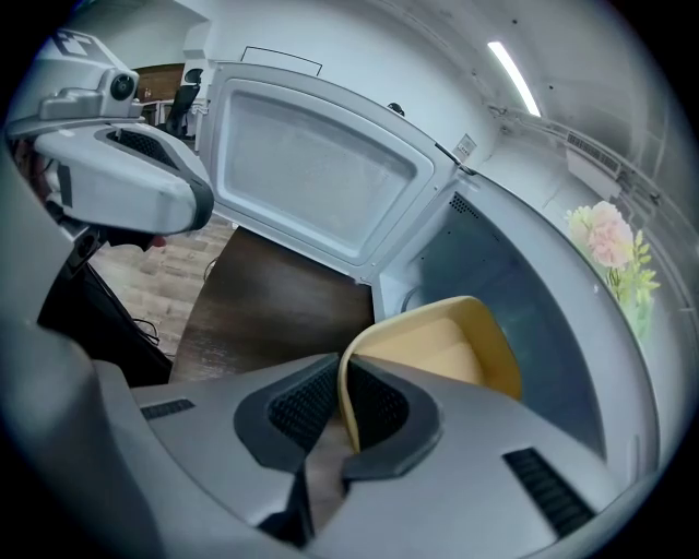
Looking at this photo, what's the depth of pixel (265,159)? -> 18.7 centimeters
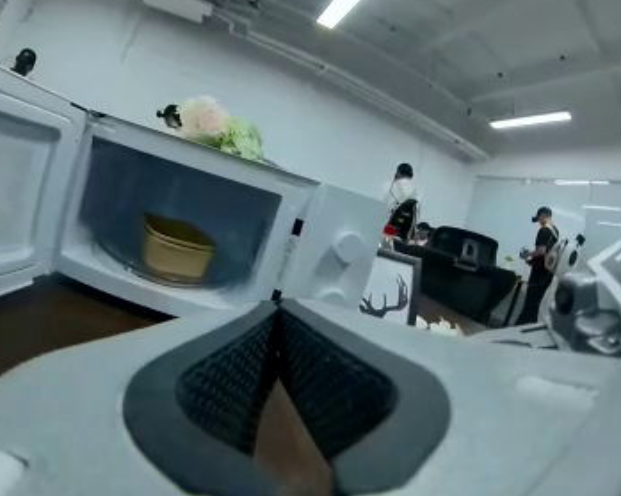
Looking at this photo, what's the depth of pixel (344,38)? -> 310.4 centimeters
